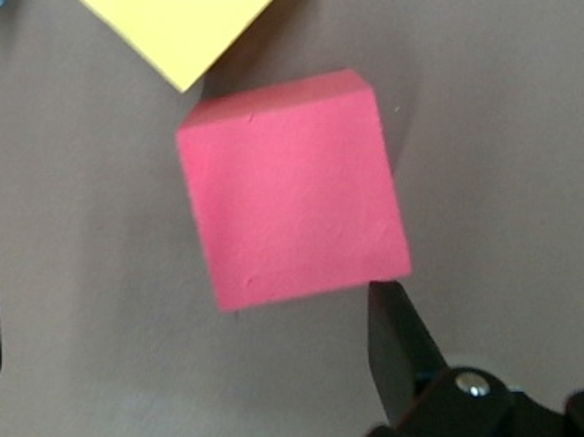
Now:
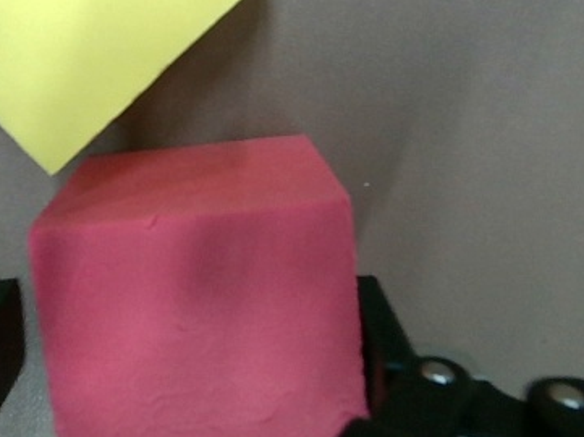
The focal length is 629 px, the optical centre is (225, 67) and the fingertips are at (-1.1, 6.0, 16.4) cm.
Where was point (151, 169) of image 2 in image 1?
[247, 95]
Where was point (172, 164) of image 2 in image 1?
[260, 92]
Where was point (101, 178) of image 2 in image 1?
[216, 103]
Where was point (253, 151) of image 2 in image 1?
[312, 83]
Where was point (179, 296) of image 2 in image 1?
[268, 160]
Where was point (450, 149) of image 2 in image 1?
[458, 80]
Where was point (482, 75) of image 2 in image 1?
[478, 23]
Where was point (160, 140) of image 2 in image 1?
[251, 80]
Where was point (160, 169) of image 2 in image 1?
[253, 95]
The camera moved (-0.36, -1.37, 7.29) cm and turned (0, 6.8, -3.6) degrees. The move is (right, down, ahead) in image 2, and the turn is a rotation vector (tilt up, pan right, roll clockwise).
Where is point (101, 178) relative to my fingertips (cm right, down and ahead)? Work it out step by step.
Same point in image 1: (216, 103)
Lens distortion: small
With the camera's turn undone = (216, 103) rotated by (0, -6.8, 3.6) degrees = (139, 100)
Disparity in y = 100 - 178 = -78 px
Pixels from centre = 100 - 67 = 33 px
Depth = (focal length * move down - pixels from centre * move ahead) / disparity = (629 * (-1.37) - 33 * 7.29) / (-78) = (-861.73 - 240.57) / (-78) = -1102.3 / (-78) = 14.1 cm
Right of the camera = (x - centre x) * depth / focal length = (101 - 225) * 14.1 / 629 = -2.8 cm
Down from the camera = (y - centre y) * depth / focal length = (178 - 67) * 14.1 / 629 = 2.5 cm
From the fingertips = (right, down, depth) - fingertips = (-2.8, 2.5, 14.1) - (-1.1, 6.0, 16.4) = (-1.7, -3.5, -2.3) cm
Between the fingers? no
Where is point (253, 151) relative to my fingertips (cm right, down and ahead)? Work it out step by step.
Same point in image 1: (312, 83)
Lens distortion: small
With the camera's turn undone = (312, 83) rotated by (0, -6.8, 3.6) degrees = (236, 86)
Disparity in y = 86 - 151 = -65 px
Pixels from centre = 86 - 67 = 19 px
Depth = (focal length * move down - pixels from centre * move ahead) / disparity = (629 * (-1.37) - 19 * 7.29) / (-65) = (-861.73 - 138.51) / (-65) = -1000.24 / (-65) = 15.4 cm
Right of the camera = (x - centre x) * depth / focal length = (253 - 225) * 15.4 / 629 = 0.7 cm
Down from the camera = (y - centre y) * depth / focal length = (151 - 67) * 15.4 / 629 = 2.1 cm
From the fingertips = (right, down, depth) - fingertips = (0.7, 2.1, 15.4) - (-1.1, 6.0, 16.4) = (1.8, -3.9, -1.0) cm
Between the fingers? no
